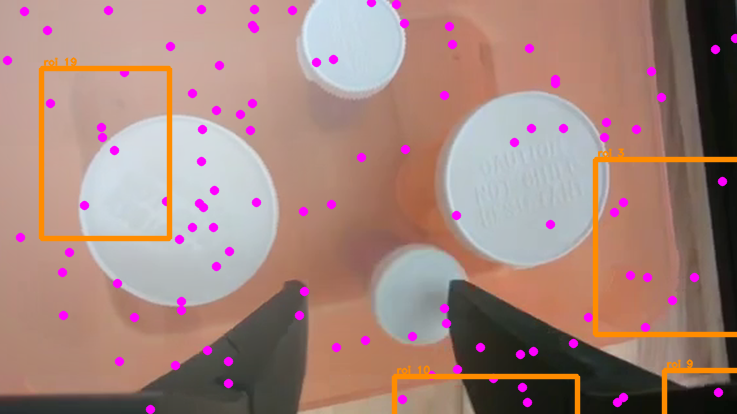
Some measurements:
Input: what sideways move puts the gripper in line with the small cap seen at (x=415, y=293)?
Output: Right 0.7 centimeters
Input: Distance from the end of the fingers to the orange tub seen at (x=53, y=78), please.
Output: 14.7 centimeters
